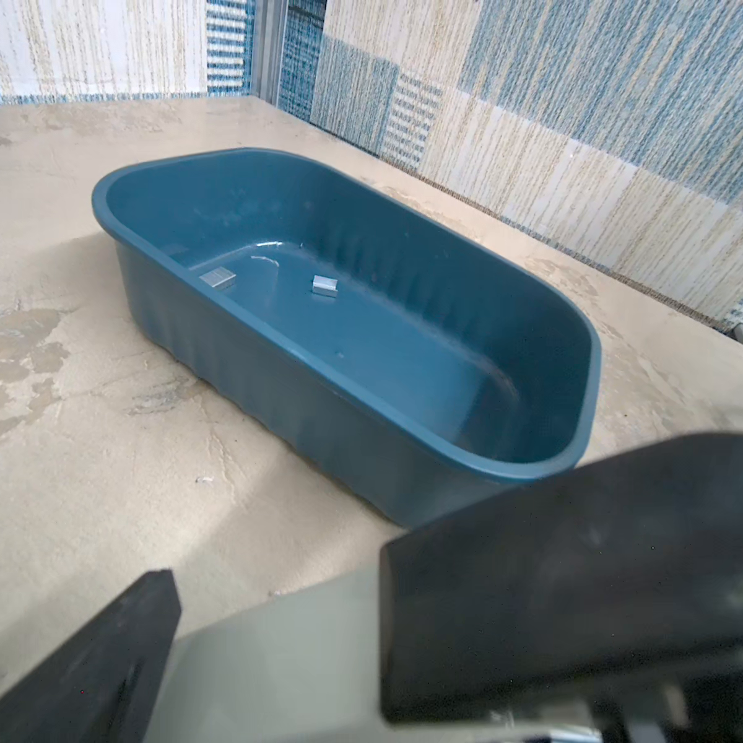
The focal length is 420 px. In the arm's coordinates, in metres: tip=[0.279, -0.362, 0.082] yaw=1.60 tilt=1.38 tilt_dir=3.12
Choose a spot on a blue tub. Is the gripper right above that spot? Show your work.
Blue tub: at (426, 380)
Spot straight below the gripper: (318, 699)
Gap right in the image ≈ 0.052 m
Gap up in the image ≈ 0.153 m
Image right, in the arm's axes = (cos(yaw), sin(yaw)) = (cos(1.60), sin(1.60)) = (-0.029, 1.000)
Image up, in the arm's axes = (-sin(yaw), cos(yaw)) = (-1.000, -0.029)
Move = gap right × image right + gap up × image up = 0.052 × (-0.029, 1.000) + 0.153 × (-1.000, -0.029) = (-0.155, 0.048) m
Target = tip + move = (0.279, -0.362) + (-0.155, 0.048) = (0.124, -0.314) m
Distance to move = √((-0.155)² + 0.048²) = 0.162 m
Lined up (within 0.02 m)? 0.162 ≥ 0.02, so no
